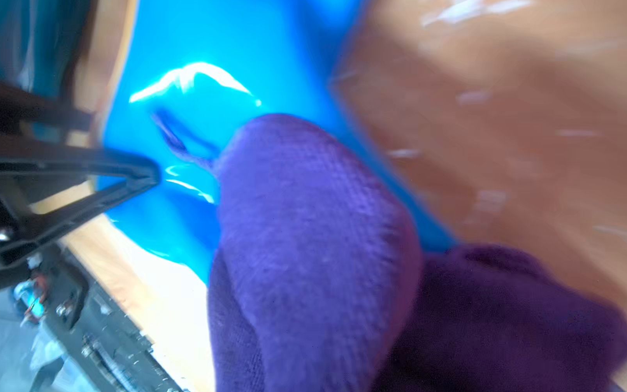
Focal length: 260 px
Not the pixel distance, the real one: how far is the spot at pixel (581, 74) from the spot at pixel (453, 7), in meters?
0.071m
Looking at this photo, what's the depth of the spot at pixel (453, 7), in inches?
5.5in
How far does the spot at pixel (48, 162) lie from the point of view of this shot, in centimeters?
13.0cm
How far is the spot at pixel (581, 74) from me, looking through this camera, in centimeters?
12.2cm
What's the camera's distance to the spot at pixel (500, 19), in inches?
5.2in
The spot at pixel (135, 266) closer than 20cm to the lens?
no
